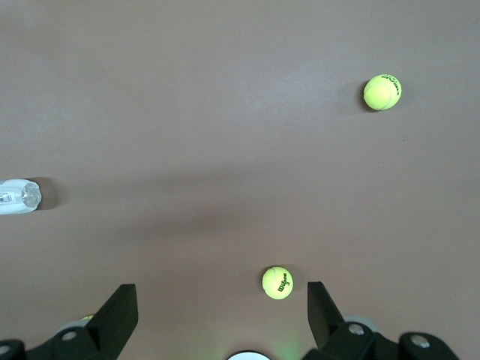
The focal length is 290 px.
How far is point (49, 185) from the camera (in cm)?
65.1
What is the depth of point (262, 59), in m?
0.58
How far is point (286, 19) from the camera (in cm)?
56.9
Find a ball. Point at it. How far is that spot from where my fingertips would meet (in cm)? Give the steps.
Where the fingertips would meet: pixel (222, 286), depth ≈ 16.4 cm
Ball: pixel (382, 91), depth ≈ 54.0 cm
Forward = object depth - fingertip depth = 54.0 - 16.4 = 37.6 cm
Right of the fingertips ≈ 27.5 cm
Down from the fingertips ≈ -22.7 cm
Total distance = sqrt(forward^2 + right^2 + down^2) = sqrt(37.6^2 + 27.5^2 + (-22.7)^2) = 51.8 cm
